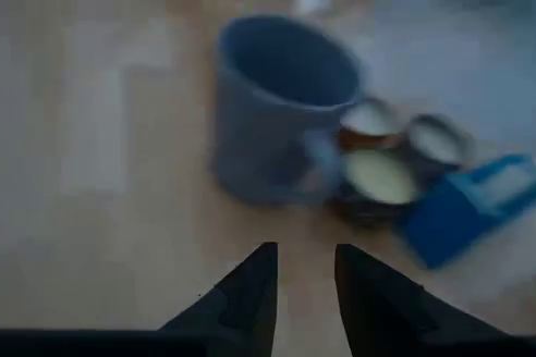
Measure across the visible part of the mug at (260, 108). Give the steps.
Actual size ≈ 7.4 cm
Opposite edges: (215, 107), (344, 112)
Size in pixels = √((344 − 215)² + (112 − 107)²) = 129 px
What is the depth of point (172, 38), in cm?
34.6
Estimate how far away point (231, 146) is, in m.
0.219
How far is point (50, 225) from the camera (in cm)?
20.8
